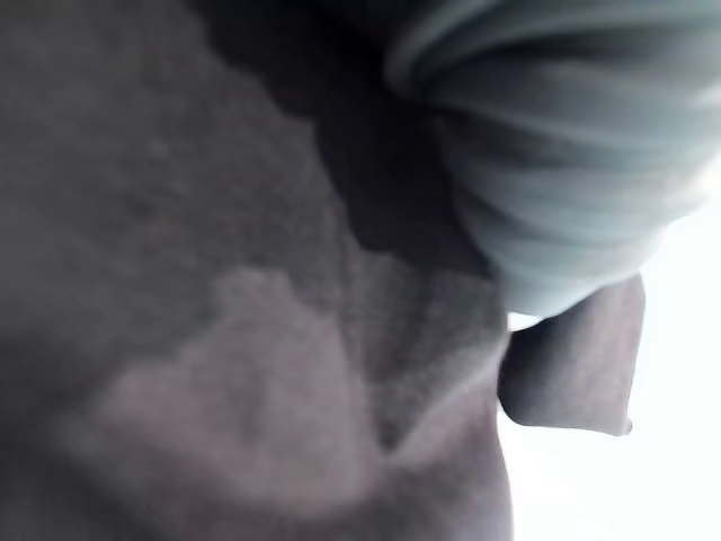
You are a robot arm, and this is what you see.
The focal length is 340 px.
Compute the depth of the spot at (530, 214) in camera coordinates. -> 7 centimeters.
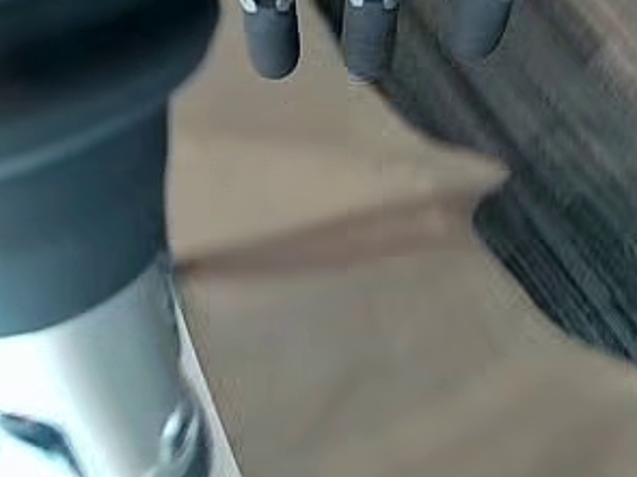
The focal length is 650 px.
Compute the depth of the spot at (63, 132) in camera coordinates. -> 6 centimeters.
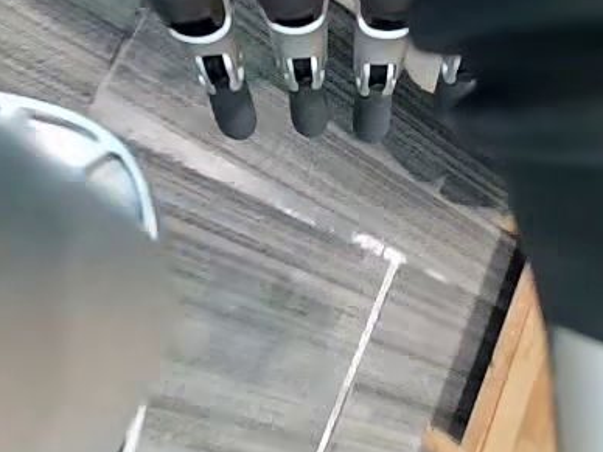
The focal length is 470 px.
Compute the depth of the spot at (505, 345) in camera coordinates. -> 64 centimeters.
